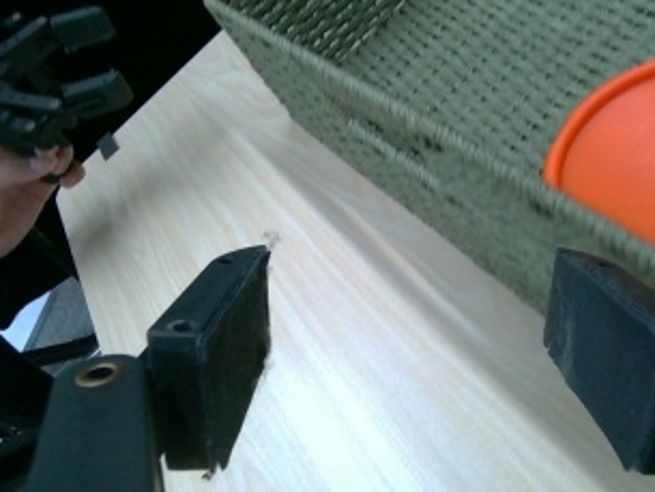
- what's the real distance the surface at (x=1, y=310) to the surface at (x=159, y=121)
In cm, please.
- 24.7cm
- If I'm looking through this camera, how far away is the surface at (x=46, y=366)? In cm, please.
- 153.4cm
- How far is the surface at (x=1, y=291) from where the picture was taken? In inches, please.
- 18.5in
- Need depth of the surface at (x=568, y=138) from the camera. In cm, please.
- 24.3cm
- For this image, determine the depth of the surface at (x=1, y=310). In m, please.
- 0.465m
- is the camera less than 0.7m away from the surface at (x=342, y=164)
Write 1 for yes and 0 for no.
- 1
